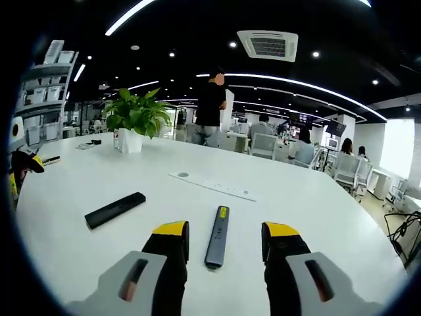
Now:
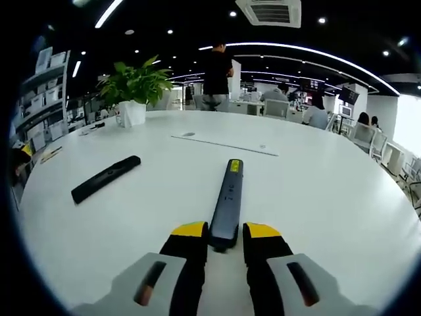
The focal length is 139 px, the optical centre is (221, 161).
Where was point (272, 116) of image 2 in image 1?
[260, 150]
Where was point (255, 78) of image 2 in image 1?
[247, 108]
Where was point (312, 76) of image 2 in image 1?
[301, 109]
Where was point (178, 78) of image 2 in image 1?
[173, 101]
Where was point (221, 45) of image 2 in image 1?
[218, 76]
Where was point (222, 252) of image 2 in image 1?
[212, 270]
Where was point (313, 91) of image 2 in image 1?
[301, 125]
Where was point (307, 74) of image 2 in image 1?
[297, 106]
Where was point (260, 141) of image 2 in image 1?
[244, 185]
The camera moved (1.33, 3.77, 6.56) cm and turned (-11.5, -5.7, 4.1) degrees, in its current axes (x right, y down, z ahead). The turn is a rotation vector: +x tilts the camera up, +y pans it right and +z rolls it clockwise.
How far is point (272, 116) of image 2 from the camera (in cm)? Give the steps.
Same point in image 1: (260, 150)
Lens distortion: too large to triangulate
Estimated depth ≈ 223.1 cm
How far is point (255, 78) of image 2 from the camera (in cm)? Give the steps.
Same point in image 1: (247, 108)
Lens distortion: too large to triangulate
Estimated depth ≈ 509.7 cm
